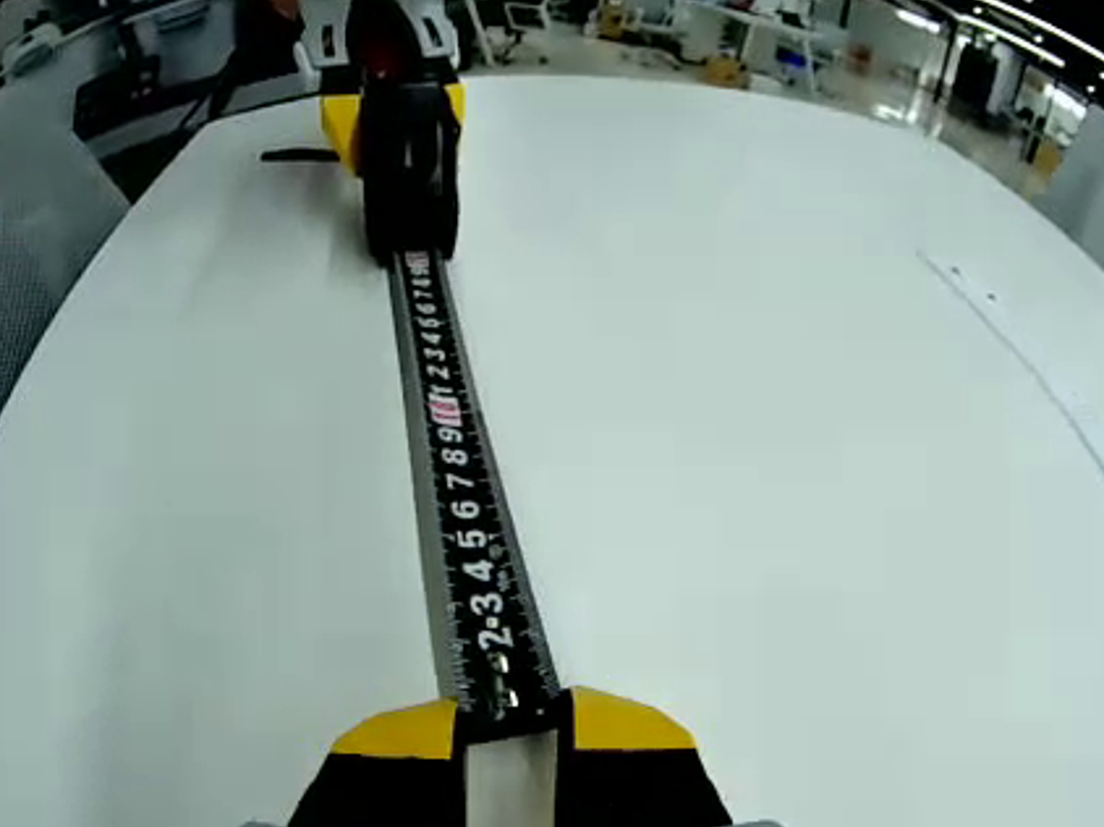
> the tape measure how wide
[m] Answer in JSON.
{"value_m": 0.025}
